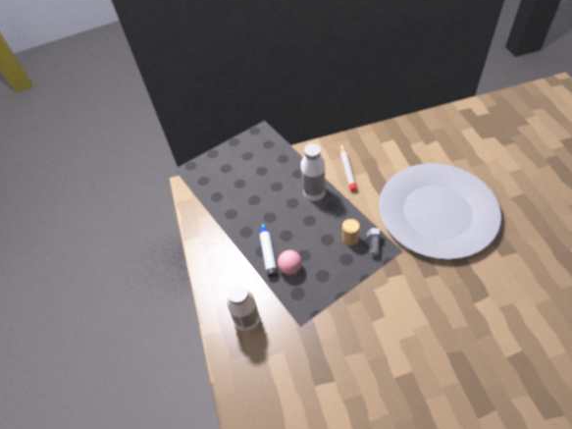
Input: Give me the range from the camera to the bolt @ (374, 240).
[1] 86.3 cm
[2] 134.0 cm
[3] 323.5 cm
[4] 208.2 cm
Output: [1]
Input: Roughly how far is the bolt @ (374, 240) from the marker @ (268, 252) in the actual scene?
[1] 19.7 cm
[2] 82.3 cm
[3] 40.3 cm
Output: [1]
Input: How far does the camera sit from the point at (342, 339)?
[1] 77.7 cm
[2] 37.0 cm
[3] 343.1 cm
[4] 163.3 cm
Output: [1]
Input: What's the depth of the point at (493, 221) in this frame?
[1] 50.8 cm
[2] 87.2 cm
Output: [2]
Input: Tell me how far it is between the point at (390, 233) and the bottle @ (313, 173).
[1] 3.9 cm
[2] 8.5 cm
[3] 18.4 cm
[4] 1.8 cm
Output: [3]
